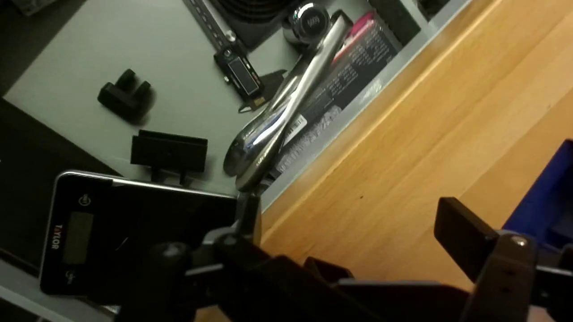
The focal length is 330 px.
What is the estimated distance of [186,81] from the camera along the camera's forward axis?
14.56 inches

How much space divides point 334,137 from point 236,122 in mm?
137

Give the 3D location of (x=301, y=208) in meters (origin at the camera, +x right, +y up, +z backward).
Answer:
(0.011, -0.038, -0.275)

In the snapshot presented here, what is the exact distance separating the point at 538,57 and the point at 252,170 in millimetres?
288

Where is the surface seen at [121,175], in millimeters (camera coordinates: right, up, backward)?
(-191, -15, -376)

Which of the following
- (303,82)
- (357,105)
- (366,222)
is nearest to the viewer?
(366,222)

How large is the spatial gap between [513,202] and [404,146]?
0.141 m

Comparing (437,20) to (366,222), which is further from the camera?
(437,20)

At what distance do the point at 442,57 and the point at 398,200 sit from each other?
0.125 meters

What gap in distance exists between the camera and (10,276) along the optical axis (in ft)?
1.153

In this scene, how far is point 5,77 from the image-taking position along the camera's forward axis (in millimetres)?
332

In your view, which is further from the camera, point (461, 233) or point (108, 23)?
point (108, 23)

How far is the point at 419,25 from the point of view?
13.89 inches

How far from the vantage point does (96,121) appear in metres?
0.364

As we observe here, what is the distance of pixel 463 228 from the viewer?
137 millimetres

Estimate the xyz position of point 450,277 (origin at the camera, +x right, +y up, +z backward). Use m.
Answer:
(0.164, -0.116, -0.334)

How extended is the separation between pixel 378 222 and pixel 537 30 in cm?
21.1

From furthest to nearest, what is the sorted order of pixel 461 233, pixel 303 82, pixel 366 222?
pixel 303 82 > pixel 366 222 > pixel 461 233

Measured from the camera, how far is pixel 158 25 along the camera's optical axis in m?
0.349

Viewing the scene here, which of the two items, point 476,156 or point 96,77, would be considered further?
point 96,77

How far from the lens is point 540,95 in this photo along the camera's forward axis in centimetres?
29.6

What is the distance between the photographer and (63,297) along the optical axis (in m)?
0.376

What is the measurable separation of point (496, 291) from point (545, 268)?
4.0 centimetres
